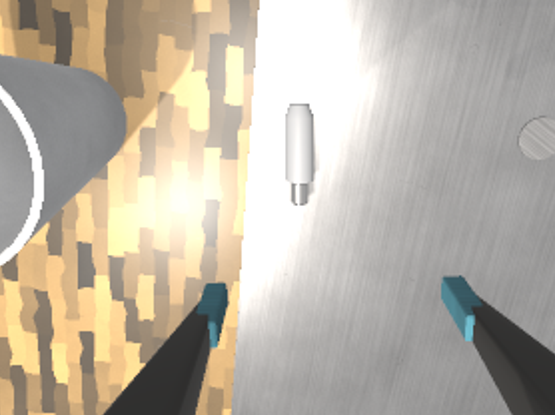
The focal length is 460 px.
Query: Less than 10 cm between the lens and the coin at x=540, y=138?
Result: nope
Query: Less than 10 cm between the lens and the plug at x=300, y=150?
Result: nope
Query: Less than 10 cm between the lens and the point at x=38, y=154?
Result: nope
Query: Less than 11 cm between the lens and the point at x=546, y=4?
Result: nope
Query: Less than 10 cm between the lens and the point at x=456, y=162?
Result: nope
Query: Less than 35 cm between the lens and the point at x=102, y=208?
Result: yep
